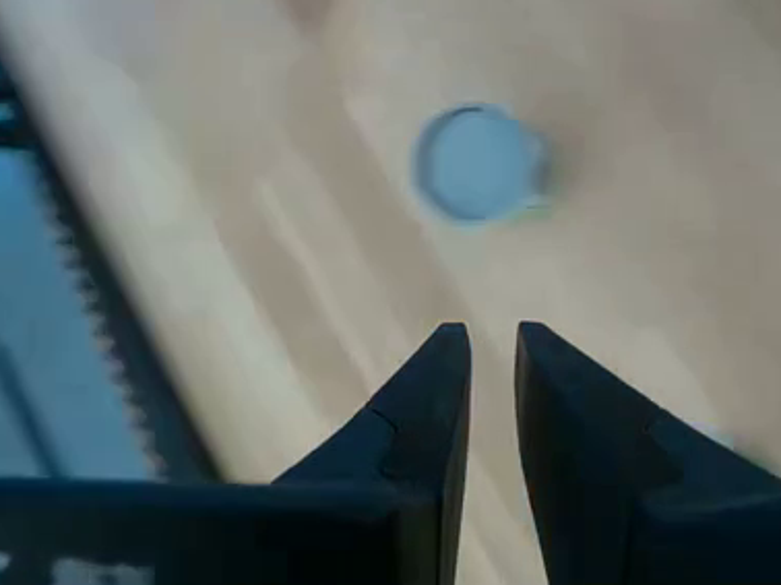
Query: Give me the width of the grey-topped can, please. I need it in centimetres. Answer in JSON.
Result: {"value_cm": 6}
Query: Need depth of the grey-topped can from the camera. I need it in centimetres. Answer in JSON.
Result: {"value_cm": 36}
